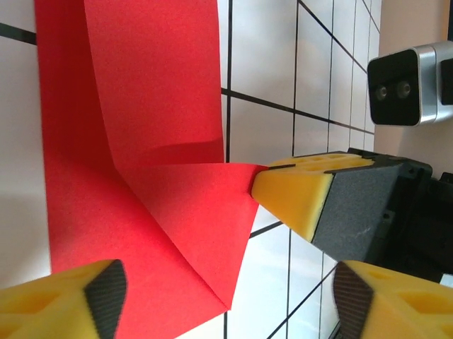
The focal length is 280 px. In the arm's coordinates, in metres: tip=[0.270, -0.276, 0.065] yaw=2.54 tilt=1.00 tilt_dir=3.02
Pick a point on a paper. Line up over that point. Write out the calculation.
Paper: pixel (144, 193)
Spot straight below the gripper: (129, 241)
Offset right in the picture ≈ 0.007 m
Offset up in the picture ≈ 0.022 m
Picture right, in the arm's axes = (cos(yaw), sin(yaw)) = (cos(2.54), sin(2.54)) = (-0.824, 0.566)
Picture up, in the arm's axes = (-sin(yaw), cos(yaw)) = (-0.566, -0.824)
Move = offset right · picture right + offset up · picture up = 0.007 · (-0.824, 0.566) + 0.022 · (-0.566, -0.824) = (-0.018, -0.014) m
Goal = tip + move = (0.270, -0.276) + (-0.018, -0.014) = (0.252, -0.290) m
Length of the move = √((-0.018)² + (-0.014)²) = 0.023 m
Lined up to begin with (within 0.02 m)? 0.023 ≥ 0.02, so no
